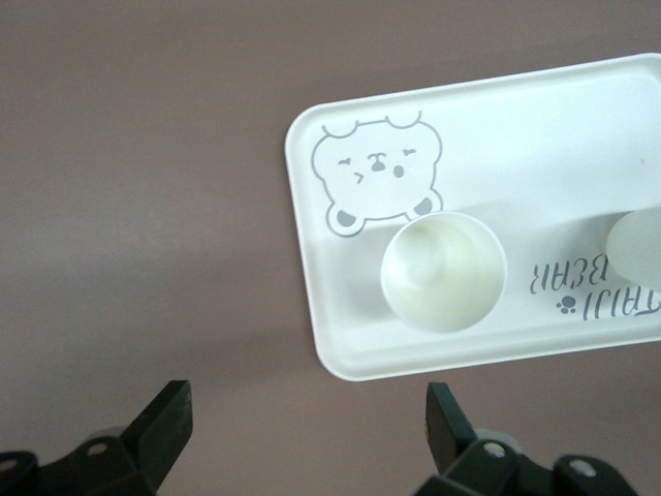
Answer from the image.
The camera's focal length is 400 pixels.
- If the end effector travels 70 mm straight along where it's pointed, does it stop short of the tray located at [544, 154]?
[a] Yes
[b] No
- a
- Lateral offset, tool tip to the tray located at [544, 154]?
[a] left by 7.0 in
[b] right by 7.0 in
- b
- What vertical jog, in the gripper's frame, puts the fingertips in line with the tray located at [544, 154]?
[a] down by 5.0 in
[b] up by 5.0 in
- b
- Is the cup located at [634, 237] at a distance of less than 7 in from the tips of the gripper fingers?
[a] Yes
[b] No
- b
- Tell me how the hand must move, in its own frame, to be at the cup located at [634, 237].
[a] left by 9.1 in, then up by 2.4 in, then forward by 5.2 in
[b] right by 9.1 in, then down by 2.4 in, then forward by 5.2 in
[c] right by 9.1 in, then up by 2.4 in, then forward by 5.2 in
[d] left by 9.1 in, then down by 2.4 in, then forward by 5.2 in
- c
